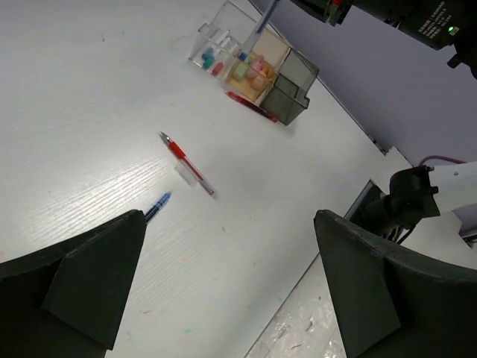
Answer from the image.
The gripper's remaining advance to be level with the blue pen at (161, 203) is 14.7 cm.
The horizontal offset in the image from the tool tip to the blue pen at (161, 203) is 10.1 cm left.
